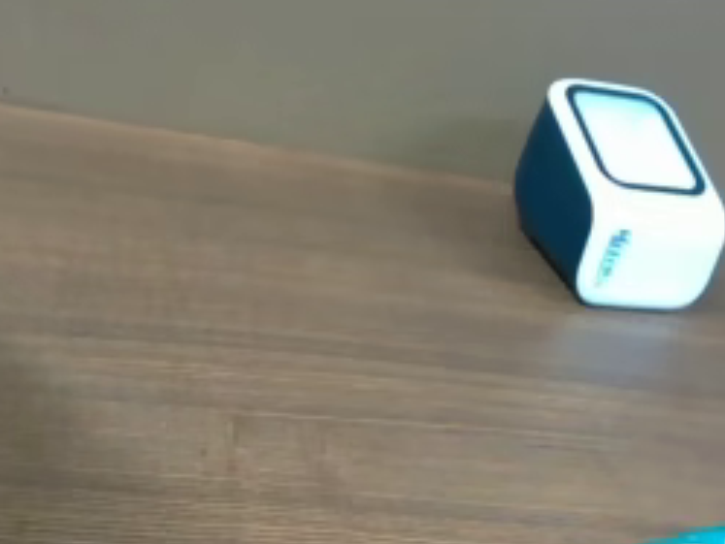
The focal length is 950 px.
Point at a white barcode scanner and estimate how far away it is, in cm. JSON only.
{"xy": [618, 199], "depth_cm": 50.5}
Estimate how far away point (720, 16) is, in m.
0.595
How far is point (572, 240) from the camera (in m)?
0.528
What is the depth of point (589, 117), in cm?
54.0
